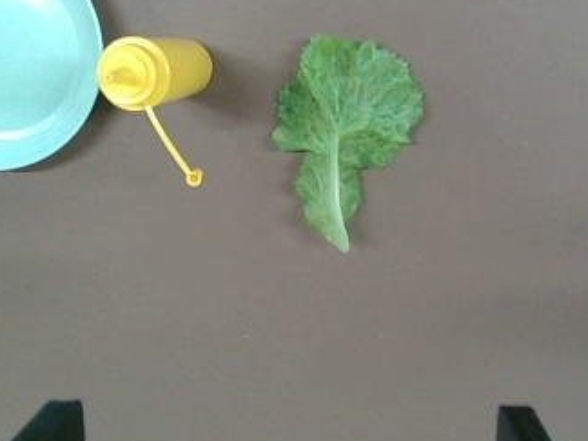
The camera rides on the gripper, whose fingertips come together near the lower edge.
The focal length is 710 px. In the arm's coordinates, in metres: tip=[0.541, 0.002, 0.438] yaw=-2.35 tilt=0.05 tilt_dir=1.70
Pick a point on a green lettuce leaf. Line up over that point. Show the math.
Green lettuce leaf: pixel (352, 100)
Going straight down, the gripper lands at: (343, 157)
Error right in the image: about 0.008 m
Error up in the image: about 0.046 m
Image right, in the arm's axes = (cos(yaw), sin(yaw)) = (cos(-2.35), sin(-2.35)) = (-0.703, -0.711)
Image up, in the arm's axes = (-sin(yaw), cos(yaw)) = (0.711, -0.703)
Move = error right * image right + error up * image up = 0.008 * (-0.703, -0.711) + 0.046 * (0.711, -0.703) = (0.027, -0.038) m
Target = tip + move = (0.541, 0.002) + (0.027, -0.038) = (0.568, -0.036) m
Length of the move = sqrt(0.027^2 + (-0.038)^2) = 0.047 m
Lined up before moving (within 0.02 m)? 0.047 >= 0.02, so no
